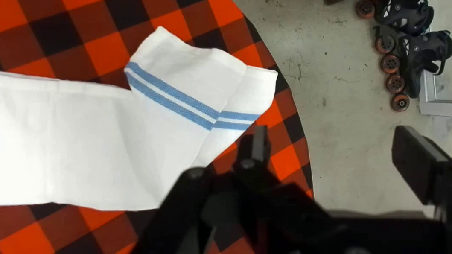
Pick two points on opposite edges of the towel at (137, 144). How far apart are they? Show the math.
Real size ≈ 19.2 cm
Edges: (137, 49), (137, 209)
Apparent size = 209 − 49 = 160 px
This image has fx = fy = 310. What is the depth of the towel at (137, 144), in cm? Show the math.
Distance = focal length × real size / apparent size = 310 × 19.2 / 160 = 37.2 cm
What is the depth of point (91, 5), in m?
0.36
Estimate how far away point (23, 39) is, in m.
0.34
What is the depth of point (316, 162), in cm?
133.5
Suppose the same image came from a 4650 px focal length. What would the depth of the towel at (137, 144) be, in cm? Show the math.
Distance = focal length × real size / apparent size = 4650 × 19.2 / 160 = 558.0 cm
